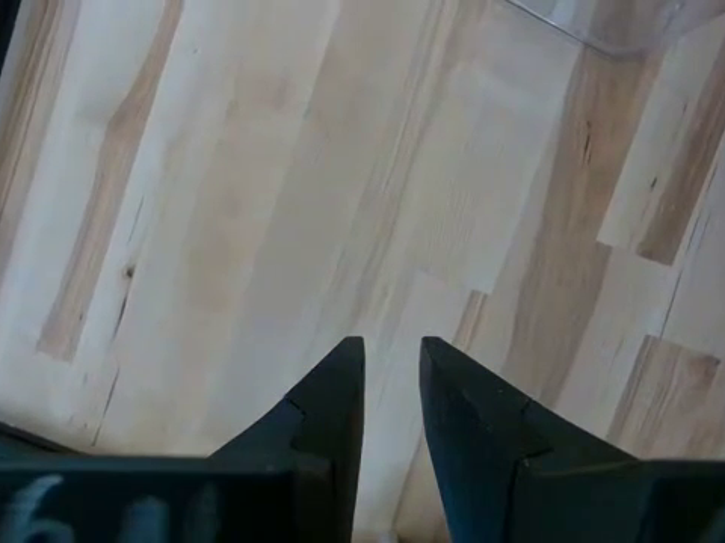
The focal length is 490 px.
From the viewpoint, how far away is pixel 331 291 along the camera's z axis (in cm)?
28.5

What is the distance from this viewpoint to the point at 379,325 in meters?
0.28

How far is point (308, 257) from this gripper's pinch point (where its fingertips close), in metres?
0.18

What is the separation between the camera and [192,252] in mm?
287

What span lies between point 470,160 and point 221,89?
0.490 ft

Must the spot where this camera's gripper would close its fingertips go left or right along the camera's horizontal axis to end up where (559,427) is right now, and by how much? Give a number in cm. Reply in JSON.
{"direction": "right", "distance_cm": 1.9}

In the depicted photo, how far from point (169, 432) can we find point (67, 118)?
198mm

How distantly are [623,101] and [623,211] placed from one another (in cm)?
6.1

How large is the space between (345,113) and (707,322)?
236mm

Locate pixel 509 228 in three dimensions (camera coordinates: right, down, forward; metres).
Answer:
(0.083, -0.024, 0.279)

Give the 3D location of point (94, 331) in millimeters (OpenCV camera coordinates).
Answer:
(-163, 36, 291)

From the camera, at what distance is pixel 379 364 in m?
0.28

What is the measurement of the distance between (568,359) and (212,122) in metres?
0.25

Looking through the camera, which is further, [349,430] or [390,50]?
[390,50]

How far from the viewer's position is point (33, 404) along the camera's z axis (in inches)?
11.62

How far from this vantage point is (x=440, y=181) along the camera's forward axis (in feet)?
0.92

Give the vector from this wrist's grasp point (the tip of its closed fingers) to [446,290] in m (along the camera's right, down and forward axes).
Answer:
(0.040, -0.009, 0.172)

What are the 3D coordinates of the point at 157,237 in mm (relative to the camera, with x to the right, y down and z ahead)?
(-122, -20, 288)

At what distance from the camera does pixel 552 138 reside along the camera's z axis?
0.28m

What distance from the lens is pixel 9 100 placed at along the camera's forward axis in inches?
11.32

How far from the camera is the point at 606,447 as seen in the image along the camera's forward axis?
62 millimetres

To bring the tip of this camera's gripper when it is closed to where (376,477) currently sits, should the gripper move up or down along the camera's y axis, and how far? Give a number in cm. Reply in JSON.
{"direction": "down", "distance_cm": 10.2}

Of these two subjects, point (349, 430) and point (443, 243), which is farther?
point (443, 243)

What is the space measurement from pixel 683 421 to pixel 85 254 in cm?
36.2

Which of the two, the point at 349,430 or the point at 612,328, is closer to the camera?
the point at 349,430
